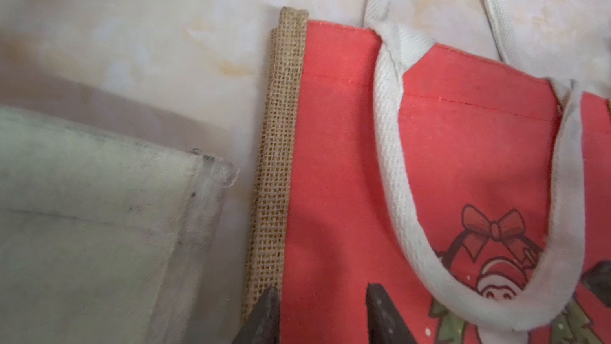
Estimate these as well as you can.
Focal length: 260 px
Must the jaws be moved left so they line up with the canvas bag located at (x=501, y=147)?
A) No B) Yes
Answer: A
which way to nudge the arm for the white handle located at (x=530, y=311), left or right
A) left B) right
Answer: B
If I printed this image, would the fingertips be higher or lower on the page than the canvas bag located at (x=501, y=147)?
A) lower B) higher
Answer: A
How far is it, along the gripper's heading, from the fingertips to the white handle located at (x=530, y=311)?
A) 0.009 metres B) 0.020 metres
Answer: B
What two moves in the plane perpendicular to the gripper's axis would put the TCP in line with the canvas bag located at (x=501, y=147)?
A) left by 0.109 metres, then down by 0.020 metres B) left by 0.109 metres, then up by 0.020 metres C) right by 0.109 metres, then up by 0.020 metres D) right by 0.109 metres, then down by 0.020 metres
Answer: C
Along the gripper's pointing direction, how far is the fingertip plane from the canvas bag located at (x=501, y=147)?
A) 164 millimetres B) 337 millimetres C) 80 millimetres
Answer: C
